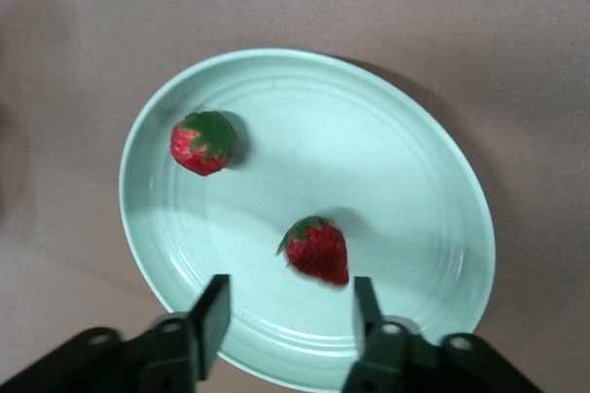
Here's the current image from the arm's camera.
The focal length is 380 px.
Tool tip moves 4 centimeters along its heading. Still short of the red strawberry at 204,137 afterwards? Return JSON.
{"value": false}
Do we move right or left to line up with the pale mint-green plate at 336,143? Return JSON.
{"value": "right"}
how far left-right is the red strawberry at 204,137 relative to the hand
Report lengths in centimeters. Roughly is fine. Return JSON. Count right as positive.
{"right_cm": -4}
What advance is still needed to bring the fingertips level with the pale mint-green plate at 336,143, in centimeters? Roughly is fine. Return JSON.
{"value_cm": 3}
